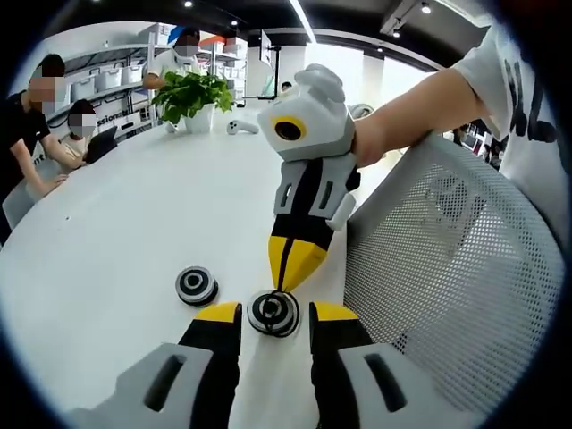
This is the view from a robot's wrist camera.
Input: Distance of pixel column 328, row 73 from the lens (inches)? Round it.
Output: About 5 in
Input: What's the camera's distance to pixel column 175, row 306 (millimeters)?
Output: About 157 mm
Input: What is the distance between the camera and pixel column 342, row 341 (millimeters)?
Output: About 66 mm
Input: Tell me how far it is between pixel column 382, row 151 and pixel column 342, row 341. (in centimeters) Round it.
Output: About 21 cm
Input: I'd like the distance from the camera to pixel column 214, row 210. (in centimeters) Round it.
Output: About 29 cm
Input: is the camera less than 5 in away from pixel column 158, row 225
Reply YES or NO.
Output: NO
